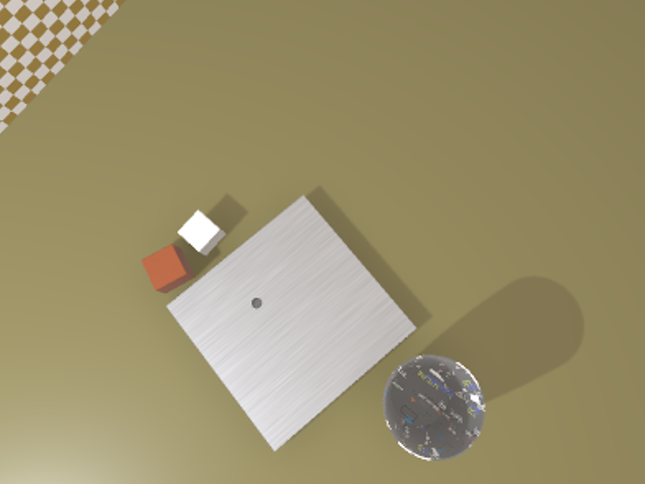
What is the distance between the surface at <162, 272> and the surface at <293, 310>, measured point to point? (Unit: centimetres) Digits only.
12.4

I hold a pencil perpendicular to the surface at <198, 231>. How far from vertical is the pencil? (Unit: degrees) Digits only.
0

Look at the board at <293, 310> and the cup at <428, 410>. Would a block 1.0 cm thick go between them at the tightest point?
Yes

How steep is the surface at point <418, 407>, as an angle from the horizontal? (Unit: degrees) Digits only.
0

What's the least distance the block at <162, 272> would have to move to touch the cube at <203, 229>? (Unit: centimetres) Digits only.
1.0

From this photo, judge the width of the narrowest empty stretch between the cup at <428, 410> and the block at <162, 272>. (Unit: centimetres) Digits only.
20.0

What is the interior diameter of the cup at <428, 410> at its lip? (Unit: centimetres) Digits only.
7.2

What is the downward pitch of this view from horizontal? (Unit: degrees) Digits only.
80

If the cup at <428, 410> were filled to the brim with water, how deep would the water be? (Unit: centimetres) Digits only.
9.2

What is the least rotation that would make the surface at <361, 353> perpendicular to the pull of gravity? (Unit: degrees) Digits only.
0

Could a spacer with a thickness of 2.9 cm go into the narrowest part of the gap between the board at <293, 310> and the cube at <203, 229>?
No

